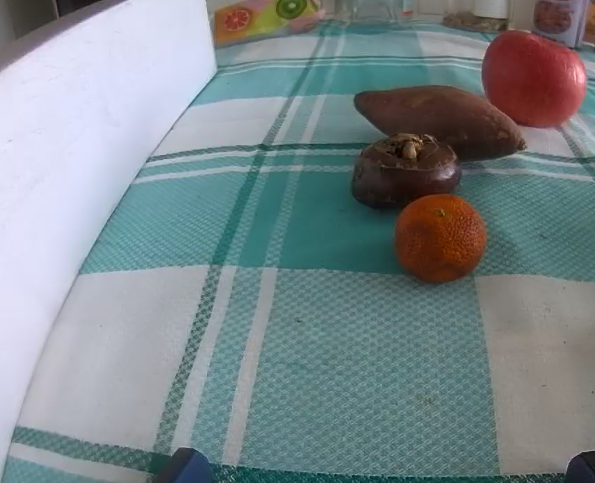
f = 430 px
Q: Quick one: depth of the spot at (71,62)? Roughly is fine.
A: 17 cm
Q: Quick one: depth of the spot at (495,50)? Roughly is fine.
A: 23 cm
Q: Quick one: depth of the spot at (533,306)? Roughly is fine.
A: 13 cm
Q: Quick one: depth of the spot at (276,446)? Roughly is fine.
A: 11 cm
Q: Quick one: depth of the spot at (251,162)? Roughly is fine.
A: 23 cm
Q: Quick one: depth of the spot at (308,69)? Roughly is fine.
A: 34 cm
